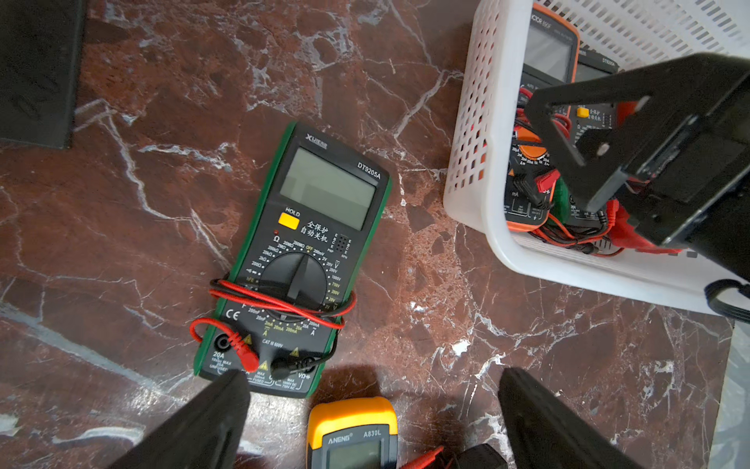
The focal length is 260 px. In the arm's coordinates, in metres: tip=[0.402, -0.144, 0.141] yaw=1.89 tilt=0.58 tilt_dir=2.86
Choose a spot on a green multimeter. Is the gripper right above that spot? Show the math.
Green multimeter: at (326, 189)
Where the gripper would land: (326, 312)
Offset right in the image ≈ 0.002 m
Offset up in the image ≈ 0.080 m
Image right, in the arm's axes = (cos(yaw), sin(yaw)) = (cos(1.89), sin(1.89)) = (-0.314, 0.949)
Image up, in the arm's axes = (-sin(yaw), cos(yaw)) = (-0.949, -0.314)
Move = offset right × image right + offset up × image up = 0.002 × (-0.314, 0.949) + 0.080 × (-0.949, -0.314) = (-0.077, -0.023) m
New position = tip + move = (0.402, -0.144) + (-0.077, -0.023) = (0.325, -0.167) m
Distance to move = √((-0.077)² + (-0.023)²) = 0.080 m
Lined up (within 0.02 m)? 0.080 ≥ 0.02, so no
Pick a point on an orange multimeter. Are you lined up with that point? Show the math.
Orange multimeter: at (553, 40)
Where the gripper would land: (326, 312)
Offset right in the image ≈ 0.192 m
Offset up in the image ≈ 0.205 m
Image right, in the arm's axes = (cos(yaw), sin(yaw)) = (cos(1.89), sin(1.89)) = (-0.314, 0.949)
Image up, in the arm's axes = (-sin(yaw), cos(yaw)) = (-0.949, -0.314)
Move = offset right × image right + offset up × image up = 0.192 × (-0.314, 0.949) + 0.205 × (-0.949, -0.314) = (-0.255, 0.118) m
New position = tip + move = (0.402, -0.144) + (-0.255, 0.118) = (0.147, -0.026) m
Distance to move = √((-0.255)² + 0.118²) = 0.281 m
Lined up (within 0.02 m)? 0.281 ≥ 0.02, so no
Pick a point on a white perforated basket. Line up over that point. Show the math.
White perforated basket: at (644, 33)
Where the gripper would land: (326, 312)
Offset right in the image ≈ 0.309 m
Offset up in the image ≈ 0.233 m
Image right, in the arm's axes = (cos(yaw), sin(yaw)) = (cos(1.89), sin(1.89)) = (-0.314, 0.949)
Image up, in the arm's axes = (-sin(yaw), cos(yaw)) = (-0.949, -0.314)
Move = offset right × image right + offset up × image up = 0.309 × (-0.314, 0.949) + 0.233 × (-0.949, -0.314) = (-0.318, 0.220) m
New position = tip + move = (0.402, -0.144) + (-0.318, 0.220) = (0.084, 0.076) m
Distance to move = √((-0.318)² + 0.220²) = 0.387 m
Already lined up (within 0.02 m)? 0.387 ≥ 0.02, so no
